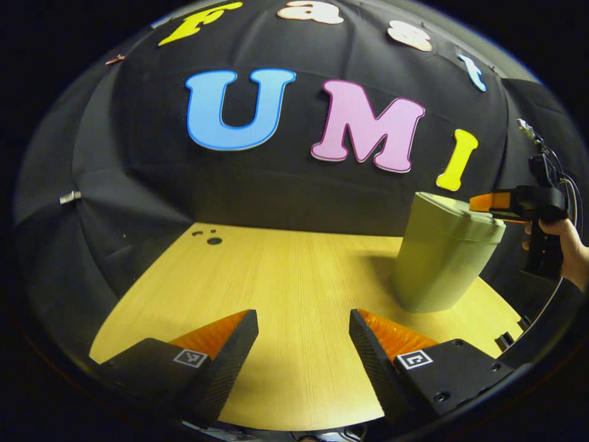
Please determine how far apart the bin at (441, 258) and the bare table at (288, 276) are.
(a) 19.6 cm
(b) 37.5 cm
Answer: b
I need to know which is nearer the camera, the bin at (441, 258) or the bare table at (288, 276).
(a) the bare table
(b) the bin
Answer: b
Under 20 cm from the camera, the spot at (389, 131)?
(a) Yes
(b) No
Answer: b
The spot at (254, 124) or the spot at (206, 237), which one's closer?
(a) the spot at (206, 237)
(b) the spot at (254, 124)
Answer: b
Let me know the depth of the spot at (334, 231).
(a) 156.3 cm
(b) 108.2 cm
(c) 74.9 cm
Answer: c
How far are the spot at (218, 149) and the spot at (334, 231) from each other?
(a) 114.1 cm
(b) 242.7 cm
(c) 25.2 cm
(d) 53.6 cm
Answer: d
Work out how far the spot at (388, 328) is from the camera's viewpoint.
(a) 6.5 cm
(b) 10.2 cm
Answer: b
